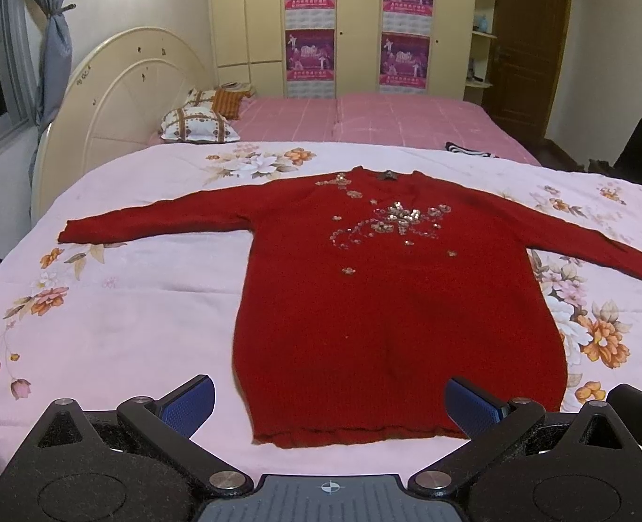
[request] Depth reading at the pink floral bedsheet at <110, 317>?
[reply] Approx. 0.41 m.
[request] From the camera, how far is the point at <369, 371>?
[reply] Approx. 0.35 m.
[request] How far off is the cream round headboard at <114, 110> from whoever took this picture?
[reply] Approx. 1.30 m.
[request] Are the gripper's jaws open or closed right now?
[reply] The gripper is open, with its two jaws spread wide apart.
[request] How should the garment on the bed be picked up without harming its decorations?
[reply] Gently, by the plain knit fabric
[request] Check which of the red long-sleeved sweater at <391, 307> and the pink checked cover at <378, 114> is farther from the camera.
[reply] The pink checked cover.
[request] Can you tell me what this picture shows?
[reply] A red long-sleeved sweater with sparkly decoration lies spread out on a floral bedsheet in a bedroom, with an open gripper in the foreground.
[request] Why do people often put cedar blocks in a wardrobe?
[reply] The scent of cedar helps keep moths away from clothes.
